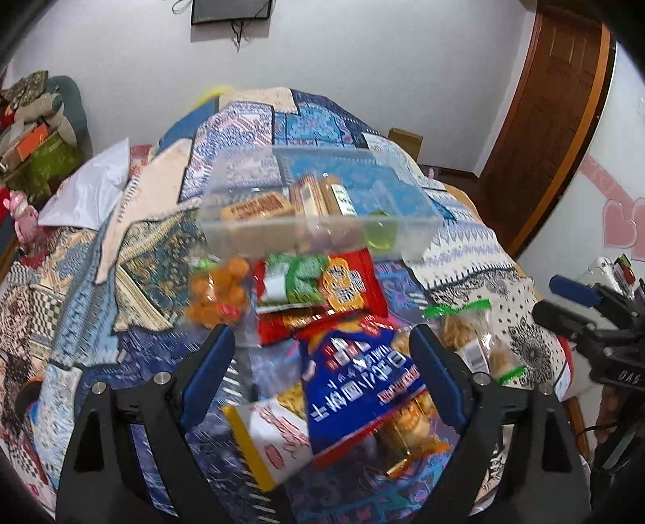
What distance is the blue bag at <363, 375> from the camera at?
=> 137 mm
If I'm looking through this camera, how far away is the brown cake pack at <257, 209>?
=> 248 mm
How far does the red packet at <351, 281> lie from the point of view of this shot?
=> 231 mm
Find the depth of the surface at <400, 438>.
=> 143 mm
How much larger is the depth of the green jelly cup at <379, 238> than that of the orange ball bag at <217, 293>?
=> 65 mm
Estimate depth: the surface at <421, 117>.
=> 1442 mm
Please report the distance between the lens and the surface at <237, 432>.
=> 131 mm
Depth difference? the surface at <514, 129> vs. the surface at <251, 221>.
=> 1138 mm
